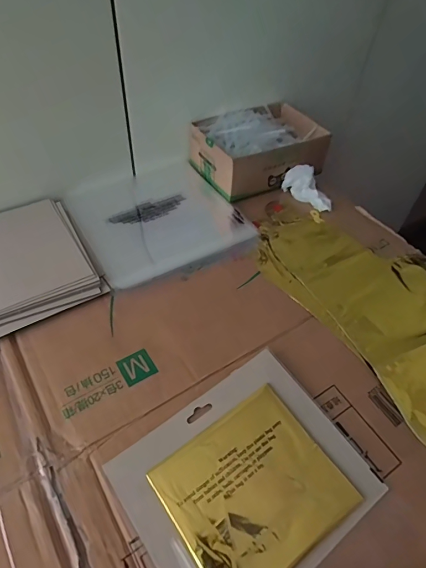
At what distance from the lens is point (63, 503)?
32.6 cm

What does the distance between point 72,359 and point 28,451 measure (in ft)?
0.310

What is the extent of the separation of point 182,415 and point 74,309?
17.9 cm

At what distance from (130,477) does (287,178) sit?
463 millimetres

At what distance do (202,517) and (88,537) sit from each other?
9.1 cm

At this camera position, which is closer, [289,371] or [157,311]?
[289,371]

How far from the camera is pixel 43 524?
0.316m

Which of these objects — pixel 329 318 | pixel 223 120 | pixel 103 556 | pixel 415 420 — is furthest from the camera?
pixel 223 120

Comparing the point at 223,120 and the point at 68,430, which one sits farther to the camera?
the point at 223,120

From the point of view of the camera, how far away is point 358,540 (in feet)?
1.058

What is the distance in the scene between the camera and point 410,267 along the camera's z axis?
52.0cm

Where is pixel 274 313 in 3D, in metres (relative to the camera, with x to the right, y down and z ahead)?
(0.072, 0.034, 0.461)

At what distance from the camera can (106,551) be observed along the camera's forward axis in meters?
0.307

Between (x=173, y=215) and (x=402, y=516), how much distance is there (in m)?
0.555

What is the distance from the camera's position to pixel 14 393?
383mm

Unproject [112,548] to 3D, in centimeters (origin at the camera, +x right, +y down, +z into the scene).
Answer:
(-7.9, 20.9, 30.9)

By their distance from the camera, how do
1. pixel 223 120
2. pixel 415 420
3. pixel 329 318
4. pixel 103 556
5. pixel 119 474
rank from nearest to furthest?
pixel 103 556 < pixel 119 474 < pixel 415 420 < pixel 329 318 < pixel 223 120

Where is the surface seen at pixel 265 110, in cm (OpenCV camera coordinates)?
(8.7, -28.9, 65.1)

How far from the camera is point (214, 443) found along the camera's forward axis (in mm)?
351

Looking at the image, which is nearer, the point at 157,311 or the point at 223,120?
the point at 157,311

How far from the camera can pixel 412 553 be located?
0.321 m

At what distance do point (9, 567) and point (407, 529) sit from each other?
321 mm

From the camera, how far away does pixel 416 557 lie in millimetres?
320
